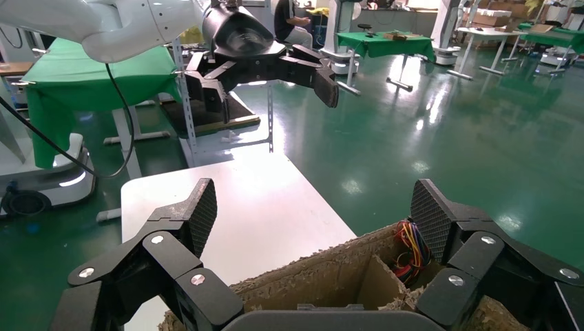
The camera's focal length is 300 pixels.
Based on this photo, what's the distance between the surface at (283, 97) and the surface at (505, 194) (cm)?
250.6 centimetres.

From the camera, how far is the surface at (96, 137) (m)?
2.597 metres.

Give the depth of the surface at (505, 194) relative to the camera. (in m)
2.229 metres.

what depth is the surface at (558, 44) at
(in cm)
531.5 centimetres.

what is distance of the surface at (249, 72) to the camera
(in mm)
324 millimetres.

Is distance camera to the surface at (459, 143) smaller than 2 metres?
Nope.

